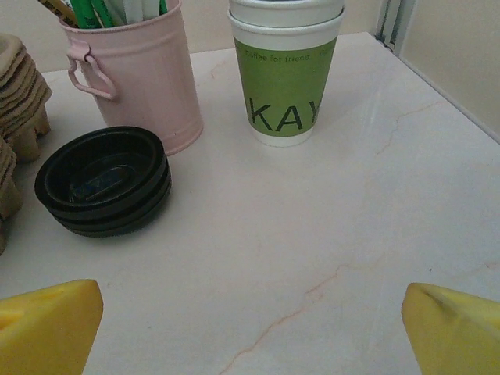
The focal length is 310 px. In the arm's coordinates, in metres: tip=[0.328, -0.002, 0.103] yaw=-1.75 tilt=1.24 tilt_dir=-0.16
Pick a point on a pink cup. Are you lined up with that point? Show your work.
Pink cup: pixel (136, 66)
Where the gripper would land, going straight down: below the picture
Offset right in the picture ≈ -0.085 m
Offset up in the picture ≈ 0.178 m
Picture right, in the arm's axes = (cos(yaw), sin(yaw)) = (cos(-1.75), sin(-1.75)) = (-0.178, -0.984)
Picture up, in the arm's axes = (-sin(yaw), cos(yaw)) = (0.984, -0.178)
Move = offset right × picture right + offset up × picture up = -0.085 × (-0.178, -0.984) + 0.178 × (0.984, -0.178) = (0.190, 0.052) m
Target = tip + move = (0.328, -0.002) + (0.190, 0.052) = (0.518, 0.050) m
Distance to move = √(0.190² + 0.052²) = 0.197 m
Lined up (within 0.02 m)? 0.197 ≥ 0.02, so no
